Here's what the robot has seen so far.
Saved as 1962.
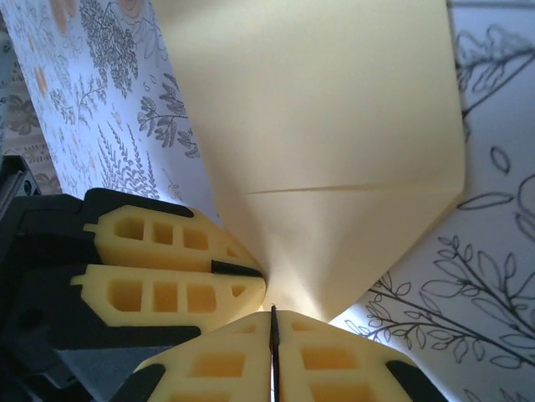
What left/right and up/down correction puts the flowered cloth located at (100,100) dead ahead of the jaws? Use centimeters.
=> 12.0 centimeters left, 3.9 centimeters up
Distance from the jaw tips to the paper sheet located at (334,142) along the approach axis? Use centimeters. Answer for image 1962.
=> 1.2 centimeters
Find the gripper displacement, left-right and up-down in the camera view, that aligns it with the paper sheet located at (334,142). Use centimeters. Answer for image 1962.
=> 1.5 centimeters right, 5.0 centimeters up
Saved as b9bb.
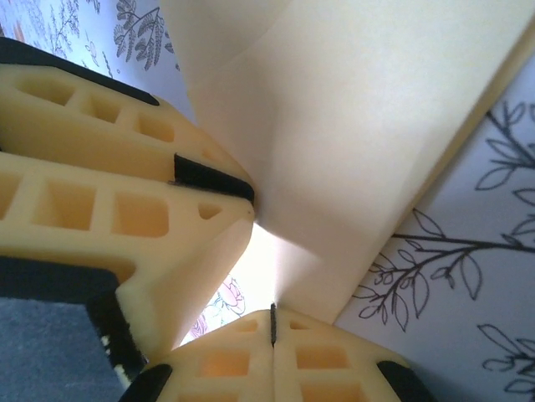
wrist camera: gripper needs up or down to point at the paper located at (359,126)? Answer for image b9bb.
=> Up
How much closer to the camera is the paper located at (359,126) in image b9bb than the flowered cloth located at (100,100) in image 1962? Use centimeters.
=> 17.6 centimeters
